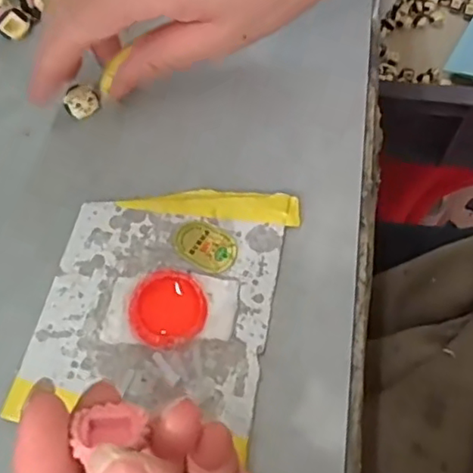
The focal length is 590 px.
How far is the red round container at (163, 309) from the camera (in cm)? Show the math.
Endpoints: (127, 309), (208, 309)
Real size ≈ 3.2 cm
Size in pixels = 208 − 127 = 81 px
Depth = focal length × real size ÷ size in pixels = 590 × 3.2 ÷ 81 = 23.3 cm
